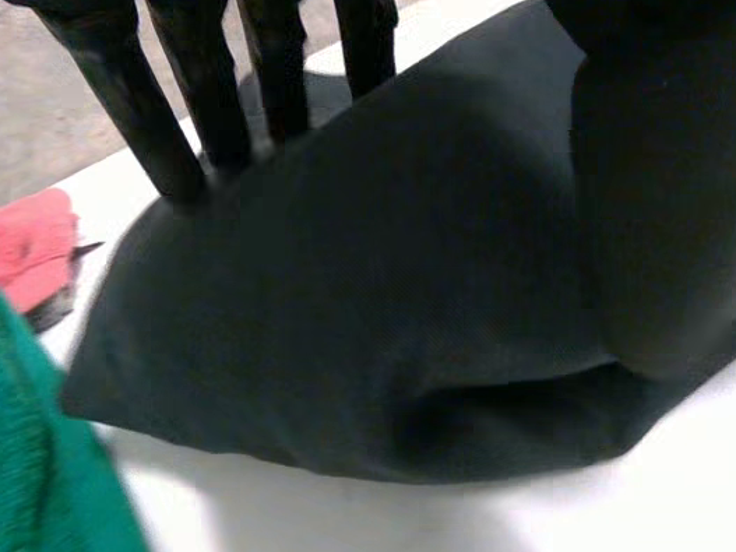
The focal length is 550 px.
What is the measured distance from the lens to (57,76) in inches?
20.54

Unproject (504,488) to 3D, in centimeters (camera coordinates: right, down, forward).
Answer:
(3.5, 5.4, 13.6)

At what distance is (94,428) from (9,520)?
38 millimetres

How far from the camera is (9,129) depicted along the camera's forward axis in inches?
20.30

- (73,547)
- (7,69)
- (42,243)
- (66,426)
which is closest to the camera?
(73,547)

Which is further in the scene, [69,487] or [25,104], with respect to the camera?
[25,104]

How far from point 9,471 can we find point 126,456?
33 millimetres

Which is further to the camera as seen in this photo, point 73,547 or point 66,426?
point 66,426

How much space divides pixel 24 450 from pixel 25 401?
0.019 m

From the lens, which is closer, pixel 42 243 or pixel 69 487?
pixel 69 487

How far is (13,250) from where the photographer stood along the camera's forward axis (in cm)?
29.6

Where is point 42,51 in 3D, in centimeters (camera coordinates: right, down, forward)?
(-29.9, -20.6, 50.9)

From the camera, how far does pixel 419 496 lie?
14.0cm

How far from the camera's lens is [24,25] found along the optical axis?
49.6 cm

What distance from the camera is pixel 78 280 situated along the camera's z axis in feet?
1.002

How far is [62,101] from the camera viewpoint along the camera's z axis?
1.740 feet

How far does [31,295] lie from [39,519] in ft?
0.478

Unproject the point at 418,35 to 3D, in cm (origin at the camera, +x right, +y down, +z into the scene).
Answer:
(5.5, -26.1, 59.9)

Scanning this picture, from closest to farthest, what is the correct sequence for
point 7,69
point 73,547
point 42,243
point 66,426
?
point 73,547, point 66,426, point 42,243, point 7,69

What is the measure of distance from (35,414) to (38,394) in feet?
0.041

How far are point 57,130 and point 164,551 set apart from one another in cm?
50.7

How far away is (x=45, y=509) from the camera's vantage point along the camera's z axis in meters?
0.160

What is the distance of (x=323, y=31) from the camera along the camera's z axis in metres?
0.638
